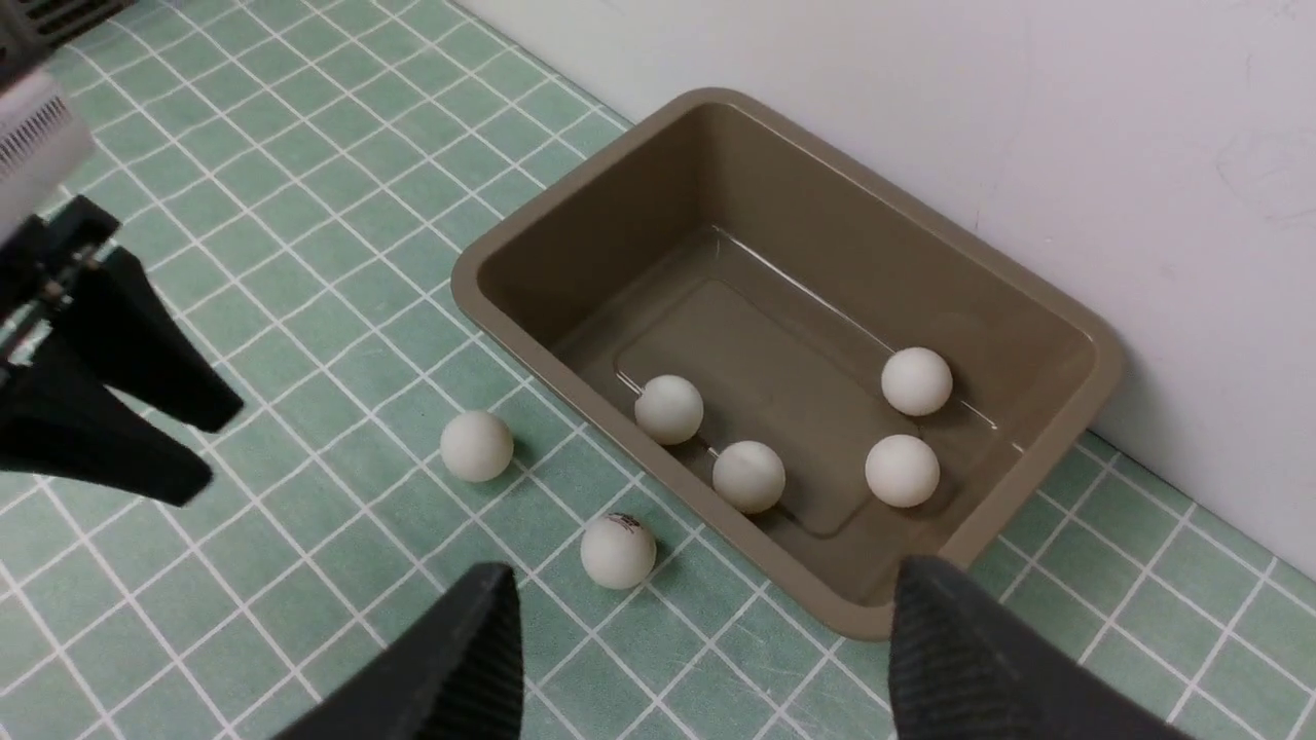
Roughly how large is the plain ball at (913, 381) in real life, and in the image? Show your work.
Physical size: about 4.0 cm
Edge pixels: (881, 381), (952, 381)
Apparent size = 952 - 881 = 71 px
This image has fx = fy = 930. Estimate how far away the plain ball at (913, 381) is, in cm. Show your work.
Depth = focal length * physical size / apparent size = 930 * 4.0 / 71 = 52.4 cm
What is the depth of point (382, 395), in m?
0.564
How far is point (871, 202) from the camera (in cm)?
53.5
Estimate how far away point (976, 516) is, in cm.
43.2
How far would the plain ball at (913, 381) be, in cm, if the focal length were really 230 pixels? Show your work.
Depth = focal length * physical size / apparent size = 230 * 4.0 / 71 = 13.0 cm
